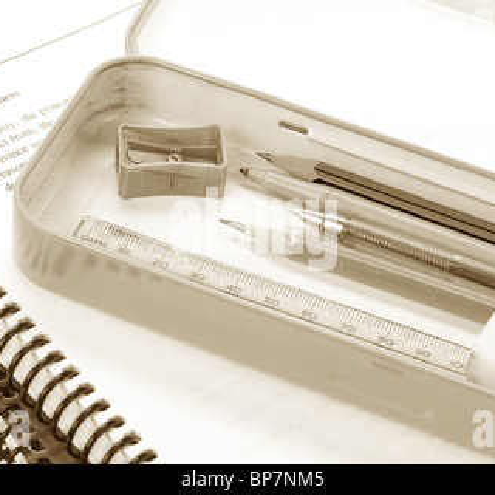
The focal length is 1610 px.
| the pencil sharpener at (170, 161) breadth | 0.016 m |
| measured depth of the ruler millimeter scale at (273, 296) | 0.356 m |
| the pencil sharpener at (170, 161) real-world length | 0.026 m |
